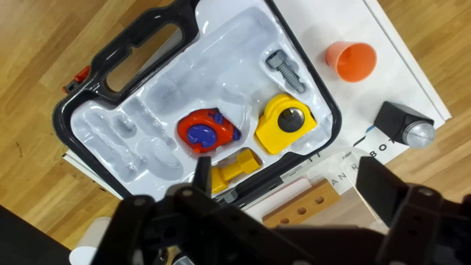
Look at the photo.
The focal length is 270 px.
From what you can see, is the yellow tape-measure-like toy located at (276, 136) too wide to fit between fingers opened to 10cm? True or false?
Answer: False
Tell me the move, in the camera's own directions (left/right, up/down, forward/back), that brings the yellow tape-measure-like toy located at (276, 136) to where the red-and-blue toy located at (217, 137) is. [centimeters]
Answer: 6.5 to the left; 0.1 down; 1.2 forward
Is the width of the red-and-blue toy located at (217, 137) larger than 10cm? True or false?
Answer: False
